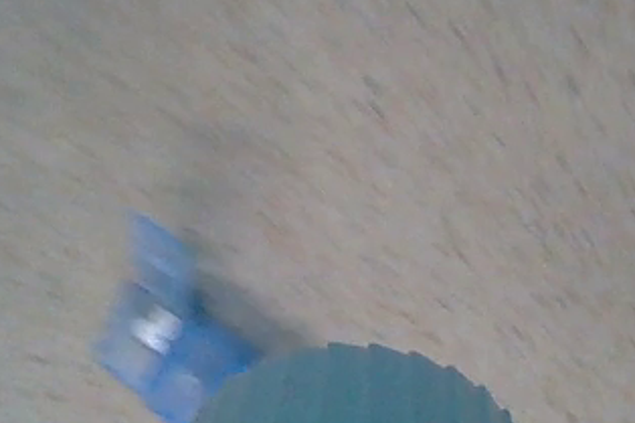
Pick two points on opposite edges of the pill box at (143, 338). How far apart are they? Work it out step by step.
Real size ≈ 5.0 cm
Edge pixels: (109, 372), (197, 286)
Apparent size = √((197 − 109)² + (372 − 286)²) = 123 px
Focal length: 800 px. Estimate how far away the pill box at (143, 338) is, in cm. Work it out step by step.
Depth = focal length × real size ÷ apparent size = 800 × 5.0 ÷ 123 = 32.5 cm
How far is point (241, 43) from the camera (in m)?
0.313
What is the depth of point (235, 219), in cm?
31.9
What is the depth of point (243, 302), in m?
0.319
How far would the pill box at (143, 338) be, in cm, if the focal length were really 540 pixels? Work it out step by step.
Depth = focal length × real size ÷ apparent size = 540 × 5.0 ÷ 123 = 22.0 cm
